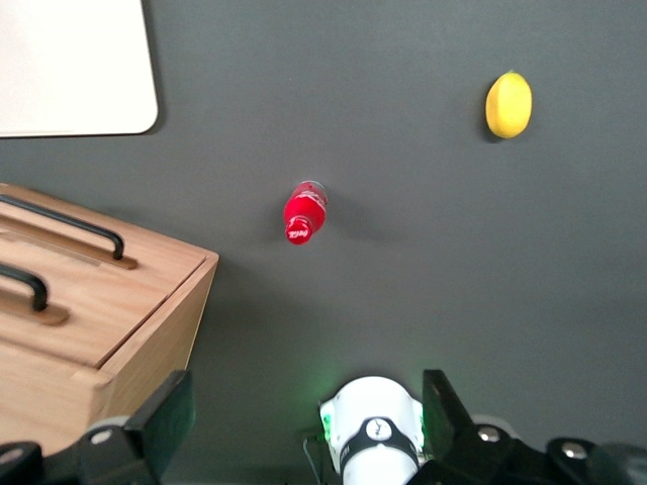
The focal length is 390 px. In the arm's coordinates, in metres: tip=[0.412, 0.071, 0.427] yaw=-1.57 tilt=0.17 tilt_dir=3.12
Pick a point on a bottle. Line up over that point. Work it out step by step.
Bottle: at (304, 212)
Going straight down, the gripper lands at: (322, 202)
Gap right in the image ≈ -0.018 m
Gap up in the image ≈ -0.001 m
Image right, in the arm's axes = (cos(yaw), sin(yaw)) = (cos(-1.57), sin(-1.57)) = (0.001, -1.000)
Image up, in the arm's axes = (-sin(yaw), cos(yaw)) = (1.000, 0.001)
Move = gap right × image right + gap up × image up = -0.018 × (0.001, -1.000) + (-0.001) × (1.000, 0.001) = (-0.001, 0.018) m
Target = tip + move = (0.412, 0.071) + (-0.001, 0.018) = (0.411, 0.089) m
Distance to move = √((-0.001)² + 0.018²) = 0.018 m
Lined up to begin with (within 0.02 m)? 0.018 < 0.02, so yes
